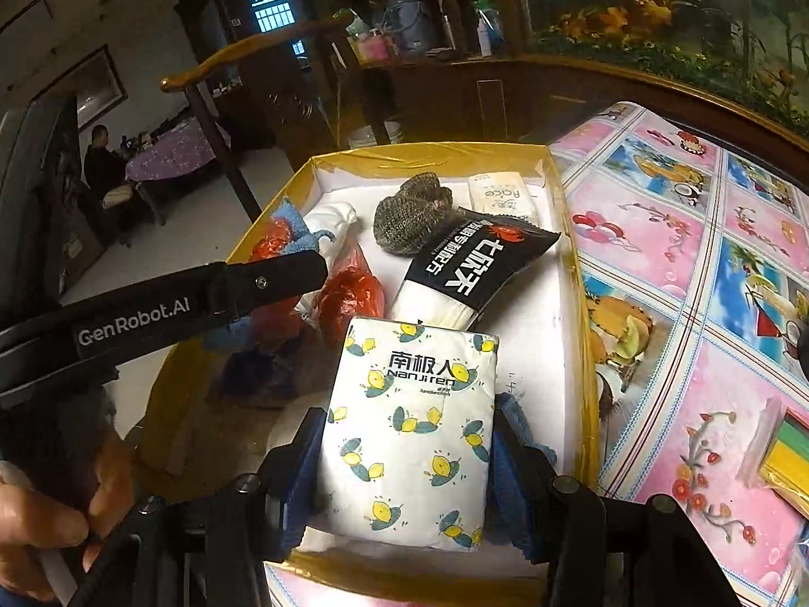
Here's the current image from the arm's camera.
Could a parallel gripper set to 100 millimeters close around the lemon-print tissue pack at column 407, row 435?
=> Yep.
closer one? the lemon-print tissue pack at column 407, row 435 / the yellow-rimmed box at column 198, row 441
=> The lemon-print tissue pack.
